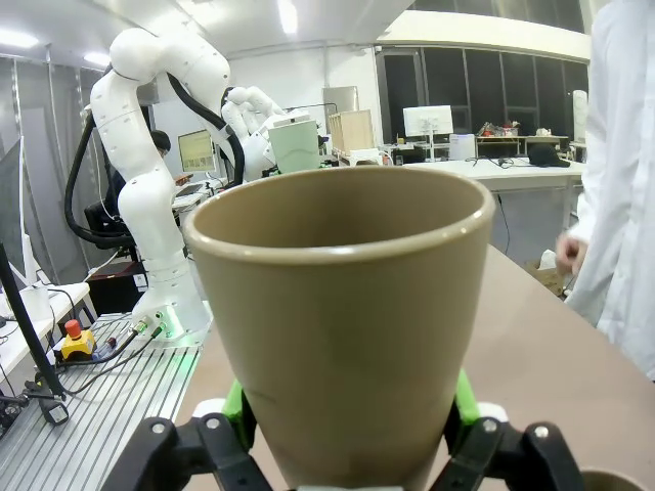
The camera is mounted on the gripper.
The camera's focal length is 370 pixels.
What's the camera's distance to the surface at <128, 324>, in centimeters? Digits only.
92.5
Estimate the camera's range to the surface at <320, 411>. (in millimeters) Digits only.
80
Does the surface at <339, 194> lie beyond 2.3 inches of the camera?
Yes.
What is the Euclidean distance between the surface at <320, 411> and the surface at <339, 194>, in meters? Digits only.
0.075
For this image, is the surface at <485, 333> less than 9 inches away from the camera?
No.
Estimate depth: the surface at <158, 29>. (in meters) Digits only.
3.503
